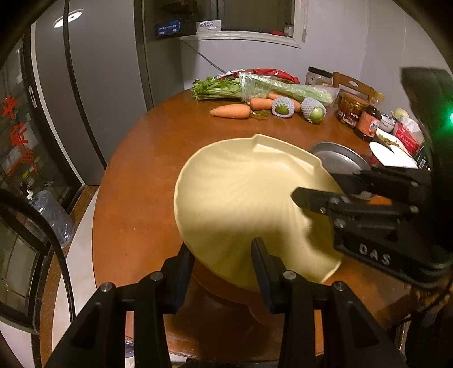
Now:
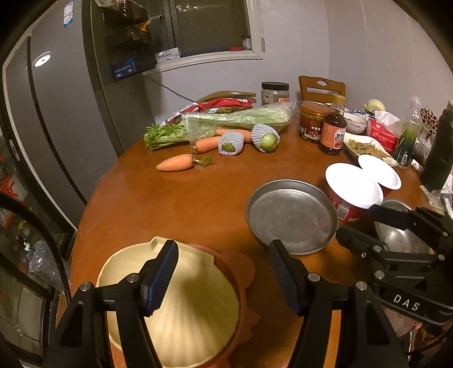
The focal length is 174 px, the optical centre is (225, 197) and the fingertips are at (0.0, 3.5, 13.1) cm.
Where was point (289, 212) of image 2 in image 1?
[339, 169]
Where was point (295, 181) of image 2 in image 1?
[344, 147]
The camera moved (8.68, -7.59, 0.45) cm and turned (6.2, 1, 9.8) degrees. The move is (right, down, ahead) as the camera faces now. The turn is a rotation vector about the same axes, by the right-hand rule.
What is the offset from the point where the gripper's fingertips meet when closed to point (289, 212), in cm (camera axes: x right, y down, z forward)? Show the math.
In image 1: (339, 169)
Lens distortion: too large to triangulate
Depth ≈ 25.6 cm
Right of the camera ≈ 10.0 cm
Down from the camera ≈ 2.2 cm
Offset = (right, down, depth) - fingertips = (10.0, 2.2, 25.6) - (0.0, 3.5, 13.1) = (10.0, -1.3, 12.5) cm
Between the fingers? no
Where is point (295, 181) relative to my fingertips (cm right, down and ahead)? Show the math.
In image 1: (344, 147)
Lens distortion: too large to triangulate
Depth ≈ 27.6 cm
Right of the camera ≈ 11.8 cm
Down from the camera ≈ -2.8 cm
Offset = (right, down, depth) - fingertips = (11.8, -2.8, 27.6) - (0.0, 3.5, 13.1) = (11.8, -6.3, 14.5) cm
Between the fingers? no
